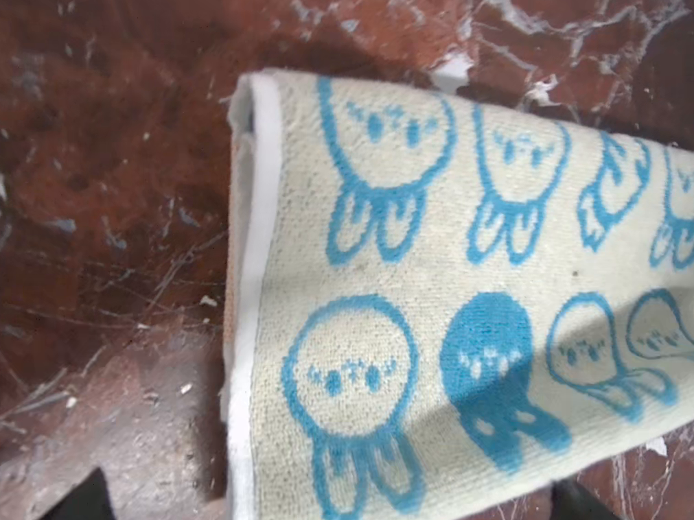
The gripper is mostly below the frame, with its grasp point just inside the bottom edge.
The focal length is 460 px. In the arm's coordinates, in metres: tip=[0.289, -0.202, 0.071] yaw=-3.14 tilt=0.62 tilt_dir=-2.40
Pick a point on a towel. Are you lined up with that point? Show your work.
Towel: pixel (469, 336)
Spot straight below the gripper: (249, 423)
Gap right in the image ≈ 0.087 m
Gap up in the image ≈ 0.014 m
Image right, in the arm's axes = (cos(yaw), sin(yaw)) = (cos(-3.14), sin(-3.14)) = (-1.000, -0.002)
Image up, in the arm's axes = (-sin(yaw), cos(yaw)) = (0.002, -1.000)
Move = gap right × image right + gap up × image up = 0.087 × (-1.000, -0.002) + 0.014 × (0.002, -1.000) = (-0.087, -0.014) m
New position = tip + move = (0.289, -0.202) + (-0.087, -0.014) = (0.202, -0.216) m
Length of the move = √((-0.087)² + (-0.014)²) = 0.088 m
Lined up (within 0.02 m)? 0.088 ≥ 0.02, so no
